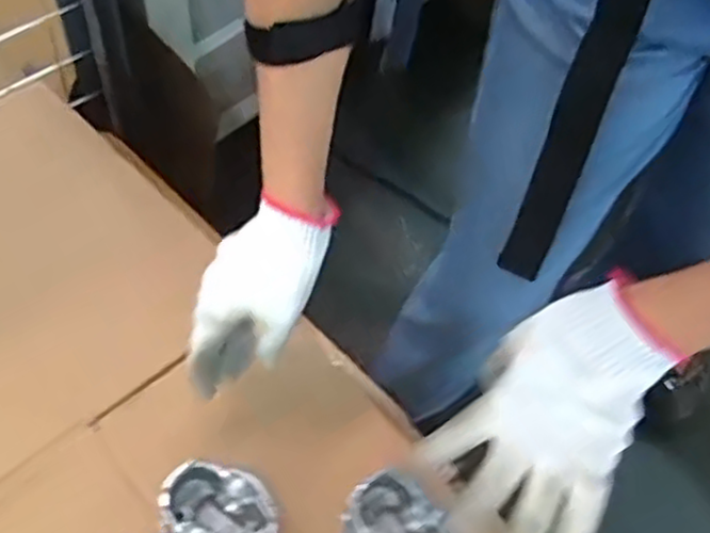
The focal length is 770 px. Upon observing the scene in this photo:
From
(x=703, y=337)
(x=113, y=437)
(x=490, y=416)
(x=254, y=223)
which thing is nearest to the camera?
(x=703, y=337)

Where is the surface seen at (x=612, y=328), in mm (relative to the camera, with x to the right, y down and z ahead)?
(153, 38, 465)

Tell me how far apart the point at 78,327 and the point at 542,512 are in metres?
0.441

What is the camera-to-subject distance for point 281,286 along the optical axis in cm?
50.7

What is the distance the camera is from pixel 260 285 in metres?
0.508

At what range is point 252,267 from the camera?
517 millimetres

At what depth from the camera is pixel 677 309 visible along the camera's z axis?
1.451 ft

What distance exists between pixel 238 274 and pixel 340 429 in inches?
7.30

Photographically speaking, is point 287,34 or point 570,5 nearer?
point 287,34

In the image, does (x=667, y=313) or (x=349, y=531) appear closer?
(x=667, y=313)

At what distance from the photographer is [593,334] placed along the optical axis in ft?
1.531

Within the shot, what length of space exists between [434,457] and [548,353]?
99 millimetres

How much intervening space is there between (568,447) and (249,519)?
0.763ft

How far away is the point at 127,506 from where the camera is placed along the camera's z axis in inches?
24.52

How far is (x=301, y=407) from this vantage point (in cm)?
63.3

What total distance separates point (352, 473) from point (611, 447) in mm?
225

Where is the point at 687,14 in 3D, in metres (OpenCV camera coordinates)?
(0.209, -0.158, 0.507)

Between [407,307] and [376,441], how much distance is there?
0.193m

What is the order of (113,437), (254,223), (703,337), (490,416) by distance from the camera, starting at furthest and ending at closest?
(113,437)
(254,223)
(490,416)
(703,337)

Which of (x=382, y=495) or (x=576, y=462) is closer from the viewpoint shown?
(x=576, y=462)

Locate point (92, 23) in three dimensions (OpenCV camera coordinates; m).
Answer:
(-0.273, -0.251, 0.804)

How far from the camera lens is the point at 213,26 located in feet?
3.470

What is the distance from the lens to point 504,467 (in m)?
0.468
